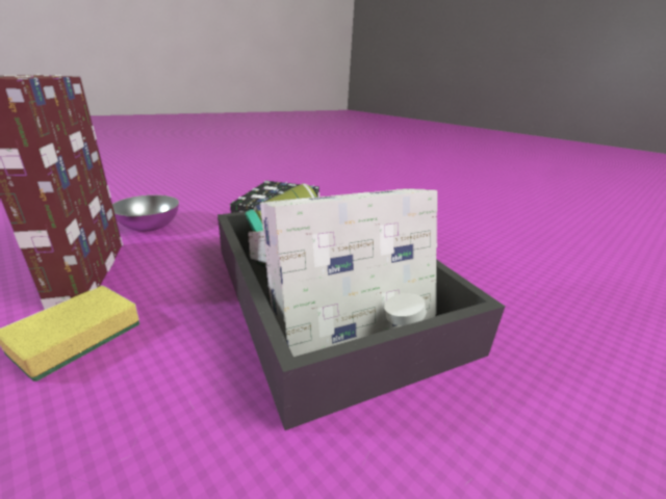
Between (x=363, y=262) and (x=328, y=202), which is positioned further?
(x=363, y=262)

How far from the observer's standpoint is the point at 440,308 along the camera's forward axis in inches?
18.39

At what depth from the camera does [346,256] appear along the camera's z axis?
38.0 cm

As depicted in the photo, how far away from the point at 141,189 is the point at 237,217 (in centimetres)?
49.3

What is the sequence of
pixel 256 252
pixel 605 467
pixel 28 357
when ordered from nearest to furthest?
pixel 605 467, pixel 28 357, pixel 256 252

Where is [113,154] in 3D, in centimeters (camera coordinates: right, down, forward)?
(-81.5, -35.4, 127.1)

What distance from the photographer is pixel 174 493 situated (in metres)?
0.266

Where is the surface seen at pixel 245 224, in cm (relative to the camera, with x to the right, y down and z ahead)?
(-15.5, -4.5, 60.3)

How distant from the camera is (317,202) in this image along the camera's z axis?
356mm

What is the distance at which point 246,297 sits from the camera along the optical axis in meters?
0.417

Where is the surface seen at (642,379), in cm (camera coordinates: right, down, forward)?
(36.0, 15.2, 39.7)

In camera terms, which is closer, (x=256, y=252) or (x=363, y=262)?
(x=363, y=262)

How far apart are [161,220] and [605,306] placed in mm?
783

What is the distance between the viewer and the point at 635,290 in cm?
57.8

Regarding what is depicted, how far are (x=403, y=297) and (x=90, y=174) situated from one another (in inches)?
19.14

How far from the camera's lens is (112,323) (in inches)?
15.93

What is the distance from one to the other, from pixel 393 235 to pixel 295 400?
0.209 m

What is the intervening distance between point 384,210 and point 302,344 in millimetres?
177

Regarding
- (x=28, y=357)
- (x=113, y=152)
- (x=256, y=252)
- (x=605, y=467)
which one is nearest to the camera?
(x=605, y=467)

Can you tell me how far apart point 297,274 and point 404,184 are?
824 millimetres

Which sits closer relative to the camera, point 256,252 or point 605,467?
point 605,467

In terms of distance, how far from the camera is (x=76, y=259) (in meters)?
0.439

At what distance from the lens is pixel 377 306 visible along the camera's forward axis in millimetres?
411
